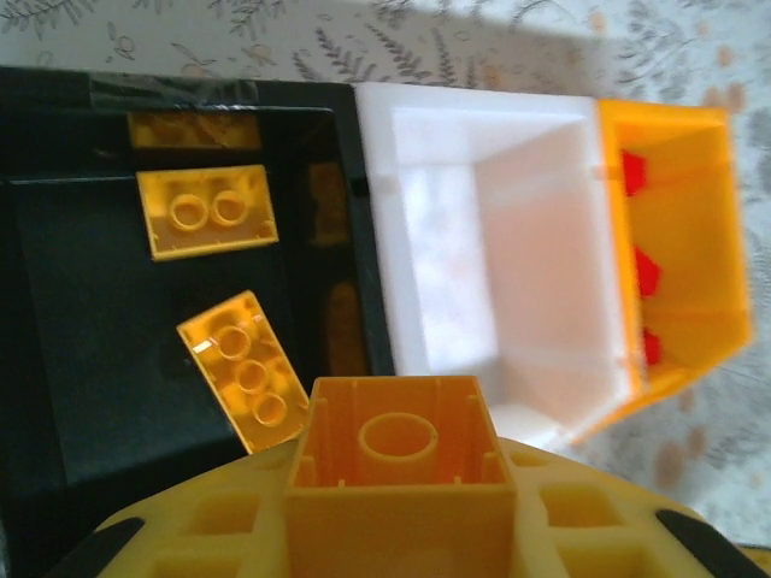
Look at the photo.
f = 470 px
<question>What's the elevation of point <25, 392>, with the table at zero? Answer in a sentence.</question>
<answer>Its height is 0.6 inches.</answer>
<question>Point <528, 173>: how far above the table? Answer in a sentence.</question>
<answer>Its height is 1.9 inches.</answer>
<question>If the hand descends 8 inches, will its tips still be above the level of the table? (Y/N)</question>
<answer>N</answer>
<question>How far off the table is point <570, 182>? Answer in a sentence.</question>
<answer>Its height is 2.7 inches.</answer>
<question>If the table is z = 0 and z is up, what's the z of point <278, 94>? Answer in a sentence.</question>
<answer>It's 3.1 inches up.</answer>
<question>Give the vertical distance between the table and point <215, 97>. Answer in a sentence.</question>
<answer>Its height is 3.1 inches.</answer>
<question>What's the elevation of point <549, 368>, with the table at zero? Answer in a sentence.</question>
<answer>It's 1.3 inches up.</answer>
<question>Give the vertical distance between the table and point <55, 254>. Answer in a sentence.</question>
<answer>It's 0.0 inches up.</answer>
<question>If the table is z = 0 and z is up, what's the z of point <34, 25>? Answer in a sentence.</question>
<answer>Its height is 0.0 inches.</answer>
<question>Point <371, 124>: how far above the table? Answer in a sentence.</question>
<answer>It's 3.1 inches up.</answer>
